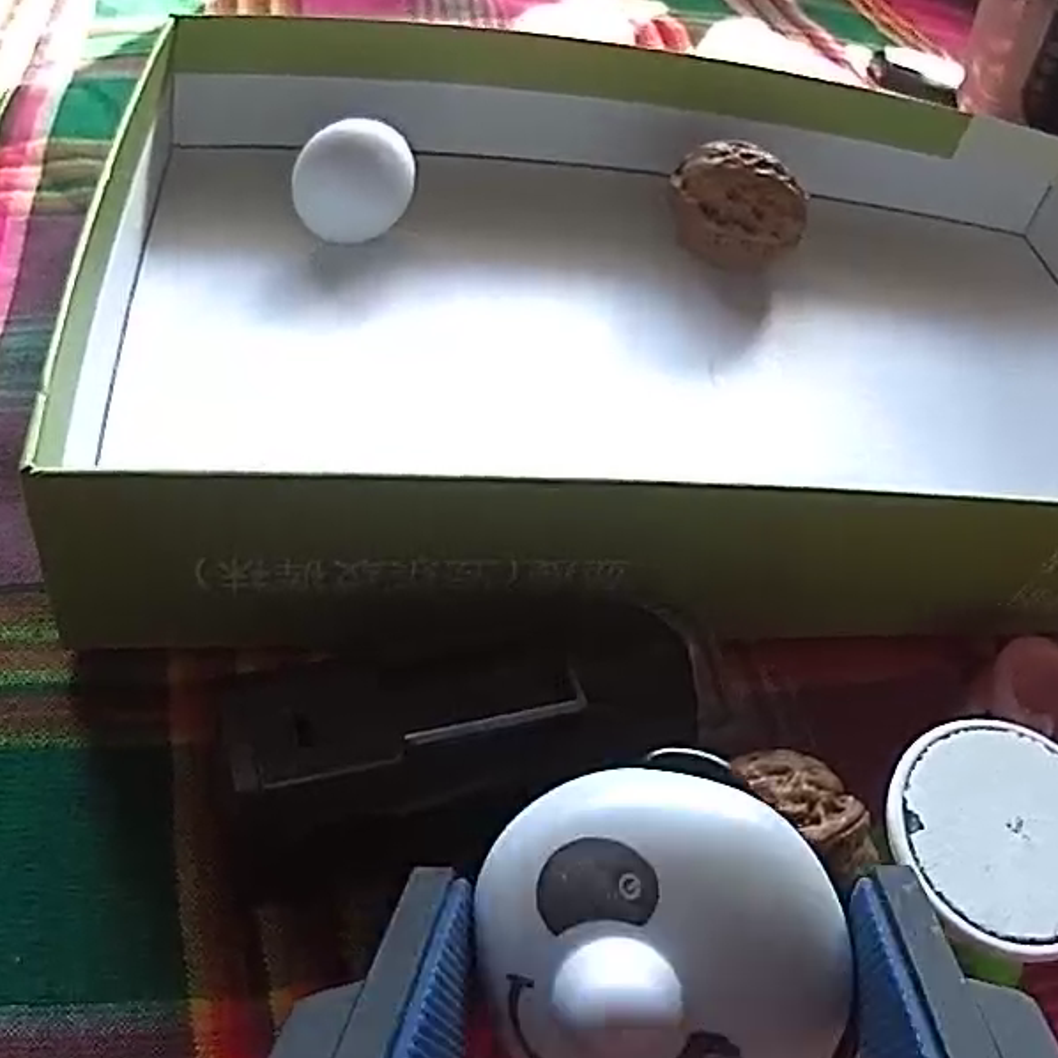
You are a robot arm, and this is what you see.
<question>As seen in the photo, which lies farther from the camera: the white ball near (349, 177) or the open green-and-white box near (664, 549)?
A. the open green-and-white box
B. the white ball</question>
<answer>B</answer>
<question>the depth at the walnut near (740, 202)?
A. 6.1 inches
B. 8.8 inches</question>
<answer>B</answer>
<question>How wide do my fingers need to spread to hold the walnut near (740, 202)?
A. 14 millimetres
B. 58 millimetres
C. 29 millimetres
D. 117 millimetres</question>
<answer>C</answer>
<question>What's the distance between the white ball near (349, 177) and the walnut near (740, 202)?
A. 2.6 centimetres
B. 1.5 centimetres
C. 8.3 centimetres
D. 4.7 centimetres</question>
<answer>C</answer>
